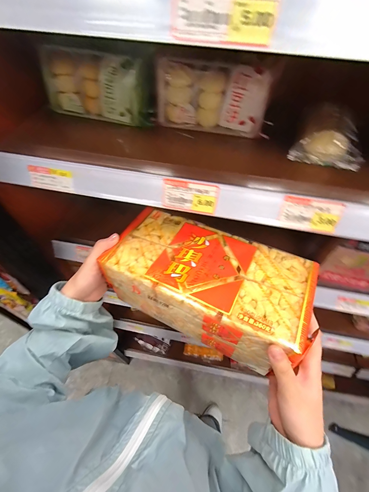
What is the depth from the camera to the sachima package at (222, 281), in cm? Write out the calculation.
Edges: (120, 235), (315, 336)
True span across the line of sight ≈ 29.3 cm
Apparent span = sqrt((315 - 120)^2 + (336 - 235)^2) = 220 px
Focal length ≈ 230 px
Depth = focal length * true span / apparent span = 230 * 29.3 / 220 = 30.6 cm
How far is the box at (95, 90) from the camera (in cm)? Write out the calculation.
Edges: (43, 76), (150, 93)
True span across the line of sight ≈ 16.4 cm
Apparent span = sqrt((150 - 43)^2 + (93 - 76)^2) = 108 px
Depth = focal length * true span / apparent span = 230 * 16.4 / 108 = 34.9 cm
